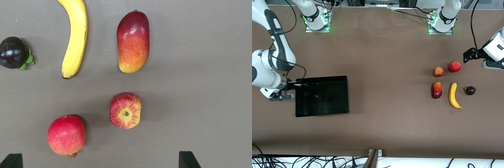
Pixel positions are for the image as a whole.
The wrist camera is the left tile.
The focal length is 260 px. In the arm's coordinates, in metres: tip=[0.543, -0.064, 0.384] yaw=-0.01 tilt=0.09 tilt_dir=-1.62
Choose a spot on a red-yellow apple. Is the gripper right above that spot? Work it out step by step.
Red-yellow apple: at (125, 110)
Spot straight below the gripper: (115, 54)
Error right in the picture ≈ 0.019 m
Error up in the picture ≈ -0.100 m
Picture right, in the arm's axes = (cos(yaw), sin(yaw)) = (cos(-0.01), sin(-0.01)) = (1.000, -0.010)
Picture up, in the arm's axes = (-sin(yaw), cos(yaw)) = (0.010, 1.000)
Move = error right * picture right + error up * picture up = 0.019 * (1.000, -0.010) + (-0.100) * (0.010, 1.000) = (0.018, -0.100) m
New position = tip + move = (0.543, -0.064) + (0.018, -0.100) = (0.561, -0.164) m
Length of the move = sqrt(0.018^2 + (-0.100)^2) = 0.102 m
Lined up (within 0.02 m)? 0.102 >= 0.02, so no
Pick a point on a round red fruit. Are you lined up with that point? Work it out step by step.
Round red fruit: at (67, 134)
Spot straight below the gripper: (115, 54)
Error right in the picture ≈ -0.095 m
Error up in the picture ≈ -0.146 m
Picture right, in the arm's axes = (cos(yaw), sin(yaw)) = (cos(-0.01), sin(-0.01)) = (1.000, -0.010)
Picture up, in the arm's axes = (-sin(yaw), cos(yaw)) = (0.010, 1.000)
Move = error right * picture right + error up * picture up = -0.095 * (1.000, -0.010) + (-0.146) * (0.010, 1.000) = (-0.096, -0.145) m
New position = tip + move = (0.543, -0.064) + (-0.096, -0.145) = (0.447, -0.209) m
Length of the move = sqrt((-0.096)^2 + (-0.145)^2) = 0.174 m
Lined up (within 0.02 m)? 0.174 >= 0.02, so no
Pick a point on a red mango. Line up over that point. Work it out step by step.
Red mango: at (133, 41)
Spot straight below the gripper: (115, 54)
Error right in the picture ≈ 0.037 m
Error up in the picture ≈ 0.034 m
Picture right, in the arm's axes = (cos(yaw), sin(yaw)) = (cos(-0.01), sin(-0.01)) = (1.000, -0.010)
Picture up, in the arm's axes = (-sin(yaw), cos(yaw)) = (0.010, 1.000)
Move = error right * picture right + error up * picture up = 0.037 * (1.000, -0.010) + 0.034 * (0.010, 1.000) = (0.037, 0.034) m
New position = tip + move = (0.543, -0.064) + (0.037, 0.034) = (0.580, -0.030) m
Length of the move = sqrt(0.037^2 + 0.034^2) = 0.050 m
Lined up already (within 0.02 m)? 0.050 >= 0.02, so no
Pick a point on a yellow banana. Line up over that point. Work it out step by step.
Yellow banana: at (75, 28)
Spot straight below the gripper: (115, 54)
Error right in the picture ≈ -0.073 m
Error up in the picture ≈ 0.057 m
Picture right, in the arm's axes = (cos(yaw), sin(yaw)) = (cos(-0.01), sin(-0.01)) = (1.000, -0.010)
Picture up, in the arm's axes = (-sin(yaw), cos(yaw)) = (0.010, 1.000)
Move = error right * picture right + error up * picture up = -0.073 * (1.000, -0.010) + 0.057 * (0.010, 1.000) = (-0.072, 0.058) m
New position = tip + move = (0.543, -0.064) + (-0.072, 0.058) = (0.471, -0.006) m
Length of the move = sqrt((-0.072)^2 + 0.058^2) = 0.092 m
Lined up already (within 0.02 m)? 0.092 >= 0.02, so no
